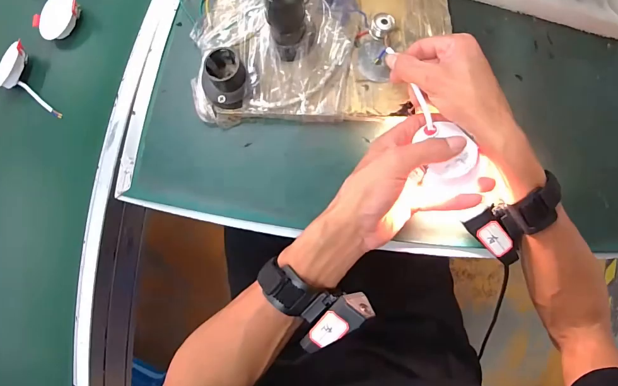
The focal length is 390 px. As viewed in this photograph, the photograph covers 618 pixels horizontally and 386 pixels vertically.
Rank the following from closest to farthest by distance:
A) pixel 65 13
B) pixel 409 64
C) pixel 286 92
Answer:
pixel 409 64, pixel 286 92, pixel 65 13

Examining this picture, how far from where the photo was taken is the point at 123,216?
1.511ft

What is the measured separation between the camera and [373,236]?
32.0cm

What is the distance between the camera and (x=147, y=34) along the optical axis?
1.411ft

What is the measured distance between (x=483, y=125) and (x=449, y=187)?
0.062 m

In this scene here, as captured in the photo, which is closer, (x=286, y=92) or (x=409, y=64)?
(x=409, y=64)

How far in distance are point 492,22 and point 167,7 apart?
409 millimetres

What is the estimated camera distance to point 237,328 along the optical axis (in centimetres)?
31.9

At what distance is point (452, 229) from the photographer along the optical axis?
373 millimetres

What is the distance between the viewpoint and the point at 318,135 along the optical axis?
15.90 inches

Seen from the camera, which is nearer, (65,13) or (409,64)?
(409,64)

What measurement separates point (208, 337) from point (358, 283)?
24.0cm

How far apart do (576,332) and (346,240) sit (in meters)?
0.265

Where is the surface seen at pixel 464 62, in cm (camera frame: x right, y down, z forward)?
(13.4, -10.9, 30.1)

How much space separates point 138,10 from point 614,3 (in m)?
0.656

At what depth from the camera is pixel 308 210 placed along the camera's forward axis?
397mm

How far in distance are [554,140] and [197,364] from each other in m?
0.440

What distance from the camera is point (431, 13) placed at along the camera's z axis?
0.383m

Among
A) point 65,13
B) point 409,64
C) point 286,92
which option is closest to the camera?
point 409,64

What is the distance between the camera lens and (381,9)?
0.387 m

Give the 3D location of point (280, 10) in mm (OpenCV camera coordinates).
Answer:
(-28, -163, 321)

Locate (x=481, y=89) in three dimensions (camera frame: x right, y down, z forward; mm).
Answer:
(146, -83, 295)
